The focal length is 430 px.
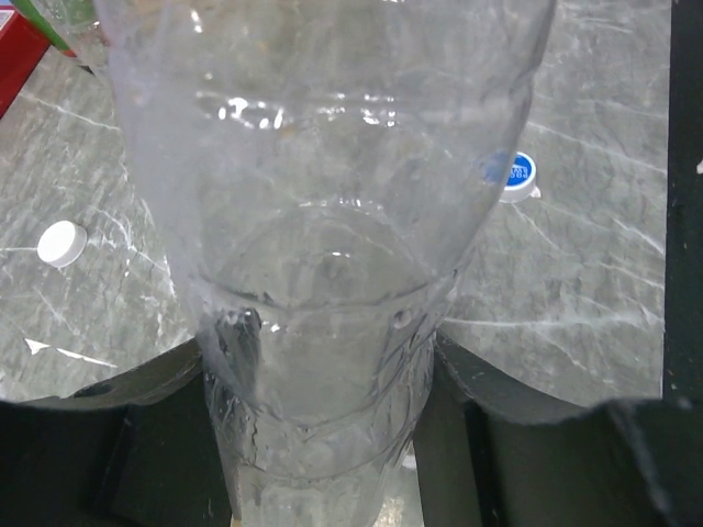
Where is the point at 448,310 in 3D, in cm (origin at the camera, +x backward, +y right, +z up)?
(-25.8, 5.9, -2.6)

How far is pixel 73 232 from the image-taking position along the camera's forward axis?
36.0 cm

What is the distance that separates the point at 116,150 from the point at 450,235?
0.33 metres

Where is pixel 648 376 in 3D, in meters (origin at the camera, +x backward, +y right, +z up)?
(-0.216, 0.151, -0.056)

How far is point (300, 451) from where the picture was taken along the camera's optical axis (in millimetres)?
103

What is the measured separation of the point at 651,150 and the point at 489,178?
9.7 centimetres

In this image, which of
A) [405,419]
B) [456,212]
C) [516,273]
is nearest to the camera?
[405,419]

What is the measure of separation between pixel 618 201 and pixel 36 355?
1.396 feet

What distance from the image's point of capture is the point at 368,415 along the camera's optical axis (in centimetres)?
10.2

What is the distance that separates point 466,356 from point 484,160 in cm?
21.5

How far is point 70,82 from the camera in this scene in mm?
474

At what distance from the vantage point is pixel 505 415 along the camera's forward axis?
62 mm

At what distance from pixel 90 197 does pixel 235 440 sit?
0.37 meters

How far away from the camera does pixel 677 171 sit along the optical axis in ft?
0.84

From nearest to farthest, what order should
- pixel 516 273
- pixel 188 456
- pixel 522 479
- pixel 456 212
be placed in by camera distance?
1. pixel 522 479
2. pixel 188 456
3. pixel 516 273
4. pixel 456 212

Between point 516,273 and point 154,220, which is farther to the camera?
point 154,220

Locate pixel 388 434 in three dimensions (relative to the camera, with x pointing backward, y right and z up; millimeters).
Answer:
(-106, 9, -42)

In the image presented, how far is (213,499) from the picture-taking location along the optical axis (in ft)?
0.33

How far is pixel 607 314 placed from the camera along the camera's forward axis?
0.761 ft

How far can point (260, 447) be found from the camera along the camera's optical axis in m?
0.10

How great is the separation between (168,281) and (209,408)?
0.812 feet

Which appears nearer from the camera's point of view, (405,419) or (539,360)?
(405,419)

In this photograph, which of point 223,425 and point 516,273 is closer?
point 223,425
